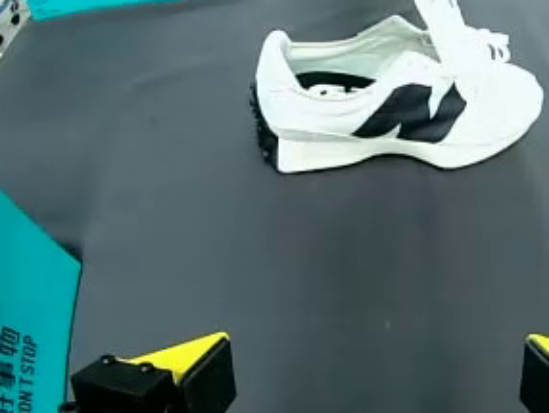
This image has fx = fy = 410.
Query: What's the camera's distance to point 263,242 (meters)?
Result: 0.341 meters or so.
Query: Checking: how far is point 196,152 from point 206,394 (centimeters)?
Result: Roughly 32.3 centimeters.
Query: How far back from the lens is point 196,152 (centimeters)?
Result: It's roughly 39.4 centimeters from the lens.
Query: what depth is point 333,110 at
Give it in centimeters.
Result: Its depth is about 31.2 centimeters.
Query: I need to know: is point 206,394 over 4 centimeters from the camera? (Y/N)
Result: Y
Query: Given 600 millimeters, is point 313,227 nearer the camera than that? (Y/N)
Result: Y
